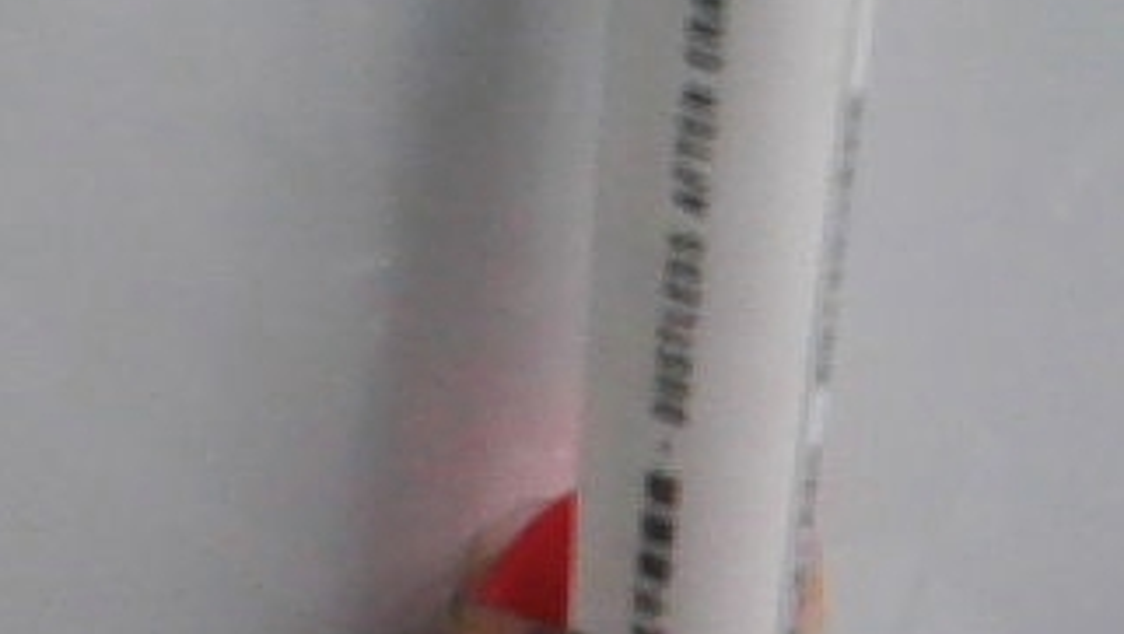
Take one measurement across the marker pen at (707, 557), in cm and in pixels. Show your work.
Physical size: about 1.5 cm
Opposite edges: (577, 543), (810, 568)
Size in pixels = sqrt((810 - 577)^2 + (568 - 543)^2) = 234 px
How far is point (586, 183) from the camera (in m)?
0.119
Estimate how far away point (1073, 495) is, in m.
0.153
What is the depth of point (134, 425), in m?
0.112
